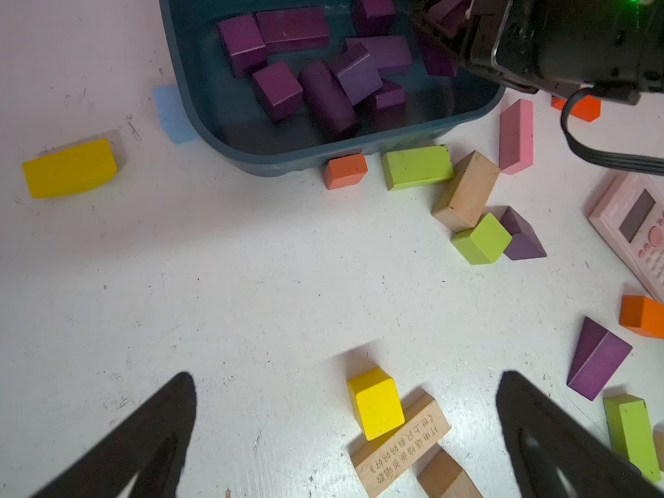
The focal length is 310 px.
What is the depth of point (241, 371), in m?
0.225
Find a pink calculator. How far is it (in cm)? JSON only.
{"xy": [633, 220], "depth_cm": 30.6}
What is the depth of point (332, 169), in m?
0.238
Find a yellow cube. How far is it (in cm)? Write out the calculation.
Location: (373, 396)
Endpoints: (354, 412), (397, 393)
Span in pixels = sqrt((397 - 354)^2 + (412 - 393)^2) = 47 px
Physical span: about 3.2 cm
Distance = focal length * physical span / span in pixels = 310 * 3.2 / 47 = 21.1 cm
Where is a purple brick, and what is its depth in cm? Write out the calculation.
Location: (240, 35)
Endpoints: (226, 51), (262, 38)
Span in pixels = sqrt((262 - 226)^2 + (51 - 38)^2) = 38 px
Physical span: about 2.9 cm
Distance = focal length * physical span / span in pixels = 310 * 2.9 / 38 = 23.7 cm
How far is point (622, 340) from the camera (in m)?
0.272
